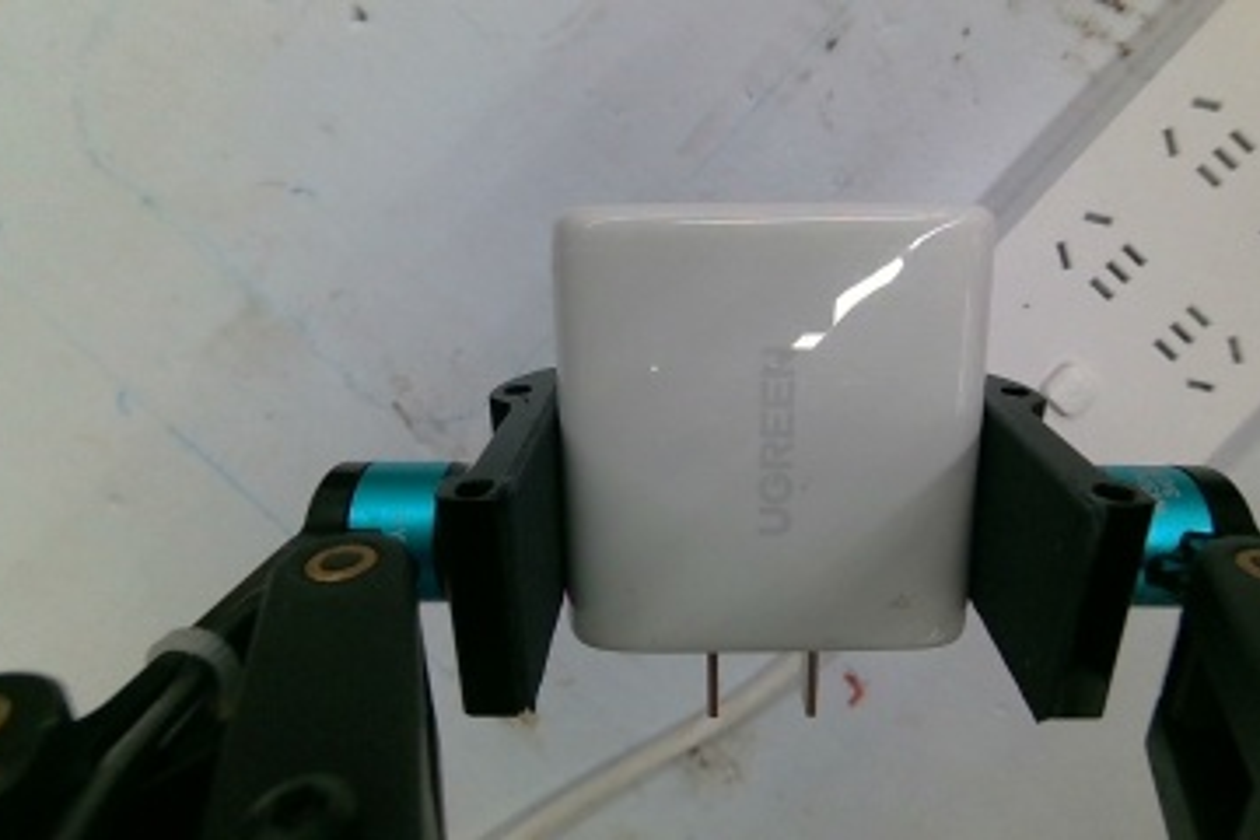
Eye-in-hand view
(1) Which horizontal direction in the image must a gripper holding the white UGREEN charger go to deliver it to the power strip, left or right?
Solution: right
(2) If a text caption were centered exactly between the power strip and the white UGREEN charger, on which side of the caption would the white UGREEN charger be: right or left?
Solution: left
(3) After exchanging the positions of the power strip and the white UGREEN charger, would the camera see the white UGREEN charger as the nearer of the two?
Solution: no
